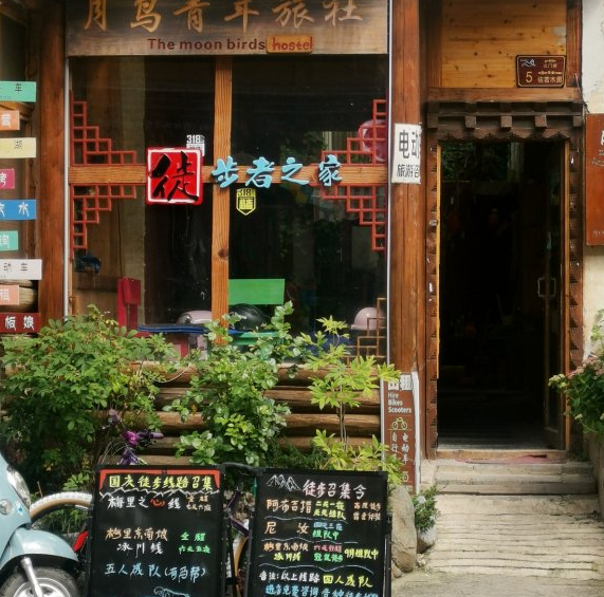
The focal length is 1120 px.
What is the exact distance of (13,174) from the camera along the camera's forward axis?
29.2 ft

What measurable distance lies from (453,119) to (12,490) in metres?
5.28

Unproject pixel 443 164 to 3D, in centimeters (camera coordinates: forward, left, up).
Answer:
(1579, -199, 189)

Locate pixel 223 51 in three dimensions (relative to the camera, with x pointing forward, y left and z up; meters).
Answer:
(9.41, 0.65, 2.07)

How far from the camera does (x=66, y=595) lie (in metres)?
7.04

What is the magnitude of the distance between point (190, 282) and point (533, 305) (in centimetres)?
536

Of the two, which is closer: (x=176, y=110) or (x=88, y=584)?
(x=88, y=584)

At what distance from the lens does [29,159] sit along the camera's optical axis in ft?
32.0

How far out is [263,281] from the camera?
952cm

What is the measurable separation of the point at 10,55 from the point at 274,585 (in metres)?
5.23

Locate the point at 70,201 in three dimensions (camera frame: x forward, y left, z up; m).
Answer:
(9.62, 1.99, 0.83)

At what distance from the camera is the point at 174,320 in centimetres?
957

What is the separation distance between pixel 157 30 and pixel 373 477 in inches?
176

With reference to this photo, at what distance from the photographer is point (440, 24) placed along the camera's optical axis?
10241 mm

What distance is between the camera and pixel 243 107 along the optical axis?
9594 mm

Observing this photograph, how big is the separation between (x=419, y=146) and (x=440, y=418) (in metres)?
4.25

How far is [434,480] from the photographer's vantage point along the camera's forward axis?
31.9 feet

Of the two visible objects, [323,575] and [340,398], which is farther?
[340,398]

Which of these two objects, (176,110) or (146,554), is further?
(176,110)

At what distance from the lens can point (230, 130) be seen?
9557mm

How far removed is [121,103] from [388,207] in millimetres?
2505
